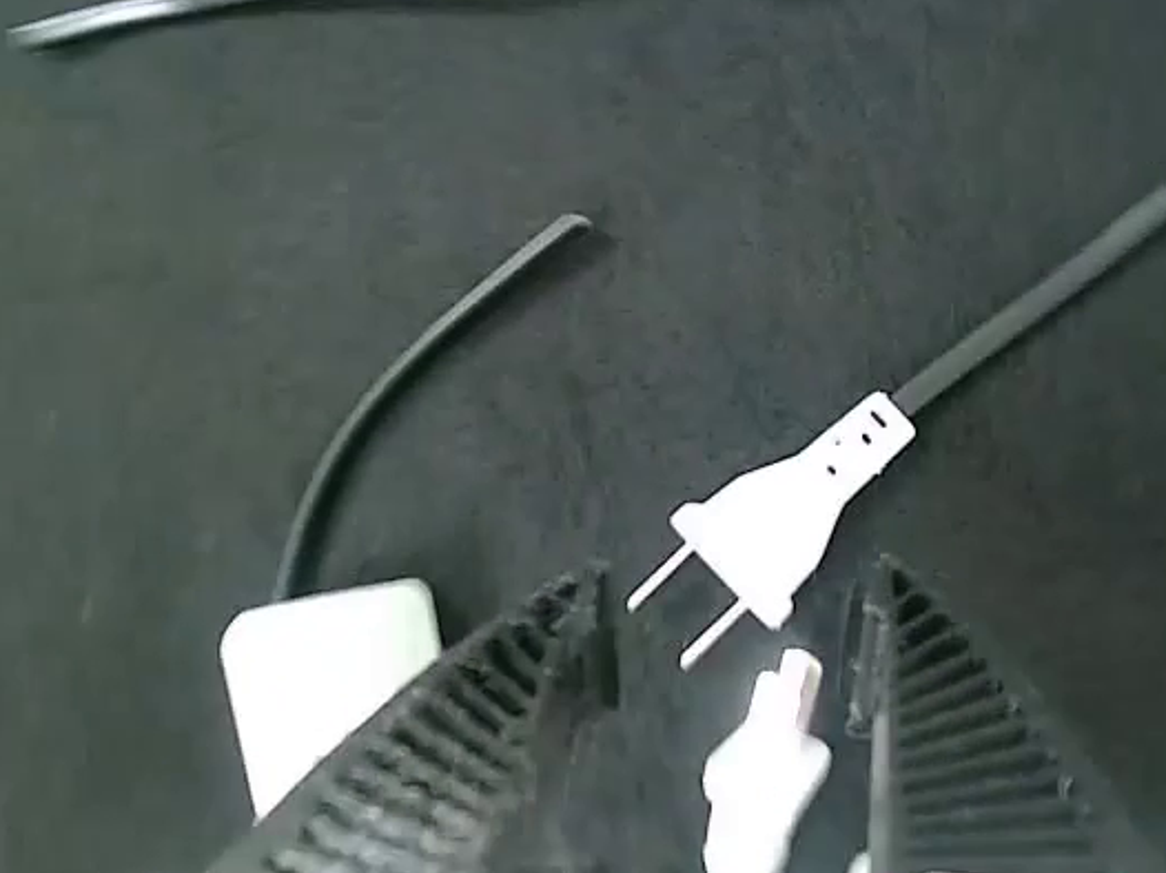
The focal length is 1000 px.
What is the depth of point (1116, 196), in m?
0.160
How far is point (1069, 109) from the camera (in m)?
0.162
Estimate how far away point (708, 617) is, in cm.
17.3
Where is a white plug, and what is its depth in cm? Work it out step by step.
Location: (770, 767)
Edge pixels: (708, 799), (792, 834)
Span in pixels = √((792 − 708)² + (834 − 799)²) = 91 px
Actual span ≈ 1.4 cm
Depth = focal length × actual span ÷ span in pixels = 1000 × 1.4 ÷ 91 = 15.4 cm
